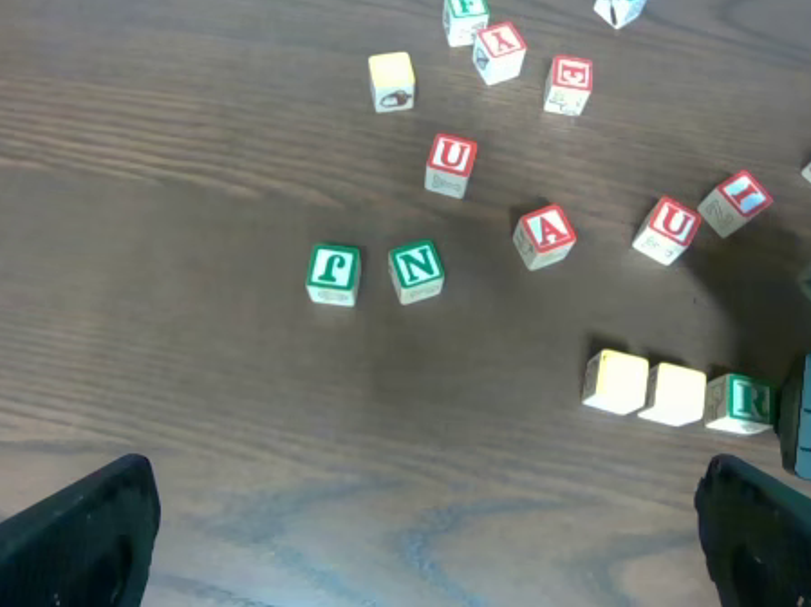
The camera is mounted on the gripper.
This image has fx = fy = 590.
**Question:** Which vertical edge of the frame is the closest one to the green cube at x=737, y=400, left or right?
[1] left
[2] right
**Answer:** [2] right

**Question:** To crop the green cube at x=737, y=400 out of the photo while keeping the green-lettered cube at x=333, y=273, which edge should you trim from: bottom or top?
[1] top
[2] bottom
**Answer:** [2] bottom

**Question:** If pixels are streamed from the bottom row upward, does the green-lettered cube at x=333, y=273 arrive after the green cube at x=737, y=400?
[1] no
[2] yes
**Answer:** [2] yes

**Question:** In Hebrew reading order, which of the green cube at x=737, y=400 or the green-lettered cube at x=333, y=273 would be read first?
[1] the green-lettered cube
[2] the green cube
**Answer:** [2] the green cube

